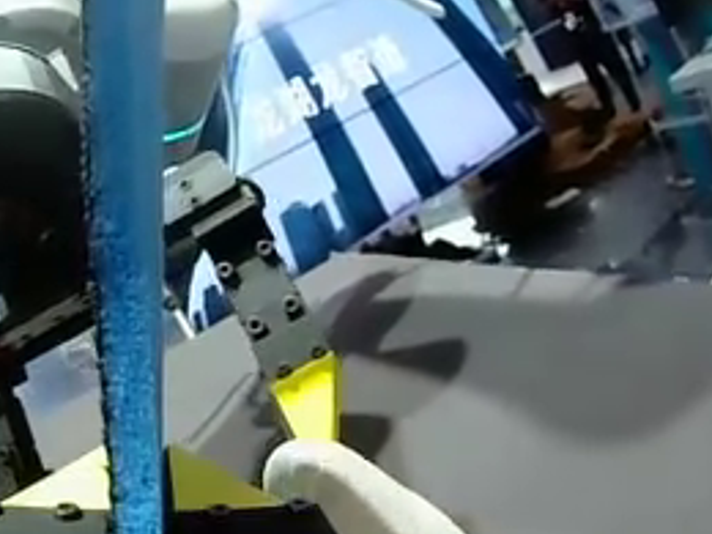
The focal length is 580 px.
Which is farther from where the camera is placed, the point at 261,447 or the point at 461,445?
the point at 261,447

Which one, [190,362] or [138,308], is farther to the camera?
[190,362]

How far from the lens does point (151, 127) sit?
0.058 metres

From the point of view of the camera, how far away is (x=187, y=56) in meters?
0.307

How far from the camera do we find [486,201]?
353.2 centimetres

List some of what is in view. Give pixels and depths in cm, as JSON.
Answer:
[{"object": "insole", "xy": [130, 108], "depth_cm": 5.6}]

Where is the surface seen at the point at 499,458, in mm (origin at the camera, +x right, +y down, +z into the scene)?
(79, 96, 283)

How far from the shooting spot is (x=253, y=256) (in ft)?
0.588

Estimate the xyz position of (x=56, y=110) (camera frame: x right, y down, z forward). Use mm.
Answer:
(-80, -43, 139)

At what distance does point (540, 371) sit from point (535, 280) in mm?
140

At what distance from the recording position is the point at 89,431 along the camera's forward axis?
2.083ft

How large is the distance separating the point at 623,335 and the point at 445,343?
0.158 meters

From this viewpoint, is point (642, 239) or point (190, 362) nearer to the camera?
point (190, 362)

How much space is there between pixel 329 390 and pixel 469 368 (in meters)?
0.252

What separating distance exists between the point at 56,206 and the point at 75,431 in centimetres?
60.4

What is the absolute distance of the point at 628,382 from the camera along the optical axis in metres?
0.283

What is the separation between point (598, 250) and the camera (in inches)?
89.12

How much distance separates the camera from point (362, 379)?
0.461 meters
